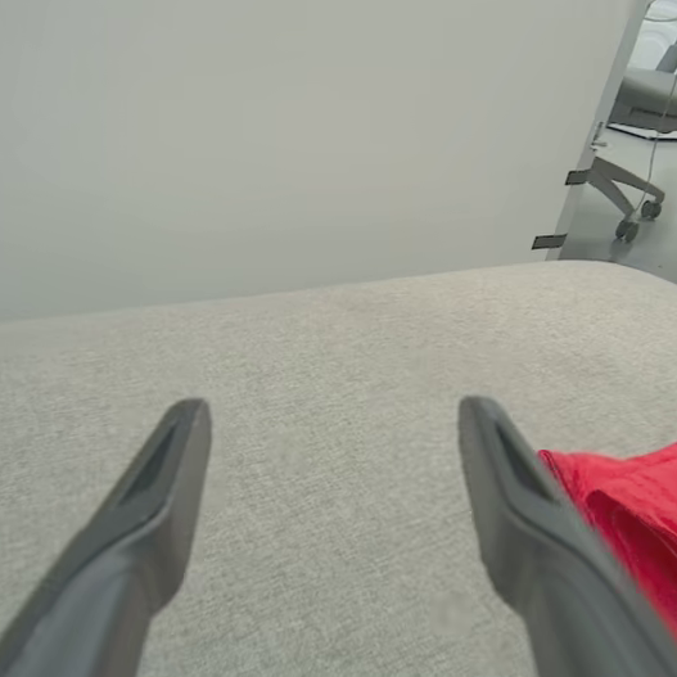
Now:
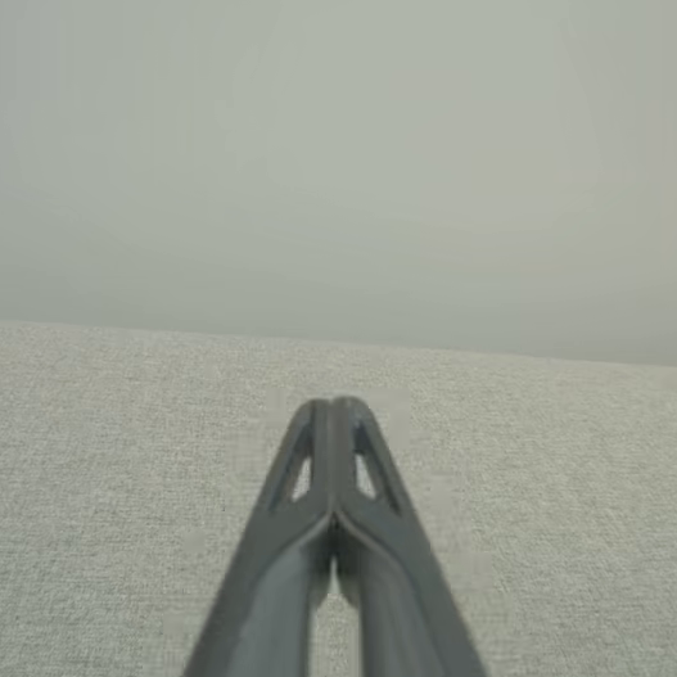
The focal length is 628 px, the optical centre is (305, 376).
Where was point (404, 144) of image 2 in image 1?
[24, 79]
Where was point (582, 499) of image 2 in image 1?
[226, 460]
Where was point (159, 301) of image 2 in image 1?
out of view
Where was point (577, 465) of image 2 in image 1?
[226, 420]
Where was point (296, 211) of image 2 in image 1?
out of view
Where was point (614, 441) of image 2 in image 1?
[272, 381]
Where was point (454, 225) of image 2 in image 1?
[113, 168]
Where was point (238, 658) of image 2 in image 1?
on the gripper
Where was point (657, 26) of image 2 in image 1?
out of view
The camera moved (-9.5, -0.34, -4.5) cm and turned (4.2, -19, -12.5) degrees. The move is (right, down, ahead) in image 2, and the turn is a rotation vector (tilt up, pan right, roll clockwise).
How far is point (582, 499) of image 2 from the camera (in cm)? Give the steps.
In image 1: (226, 460)
Lens distortion: small
Without the rotation = (226, 460) rotated by (-4.2, 19, 12.5) degrees = (413, 512)
Shift in x = 413 - 582 = -169 px
Pixels from centre = 413 - 305 = 108 px
Depth = (focal length * move right - pixels from centre * move ahead) / shift = (628 * (-9.5) - 108 * (-4.5)) / (-169) = (-5966 - (-486)) / (-169) = -5480 / (-169) = 32.4 cm
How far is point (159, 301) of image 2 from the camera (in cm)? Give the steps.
In image 1: out of view, so can't triangulate
Depth: about 69.3 cm
